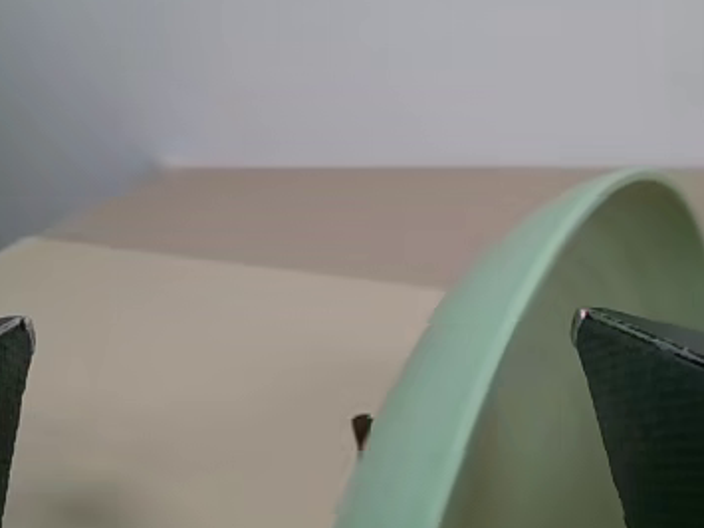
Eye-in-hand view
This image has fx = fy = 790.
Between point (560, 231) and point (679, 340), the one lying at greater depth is point (560, 231).
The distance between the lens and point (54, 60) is 912 mm.
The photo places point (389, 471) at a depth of 91 mm.
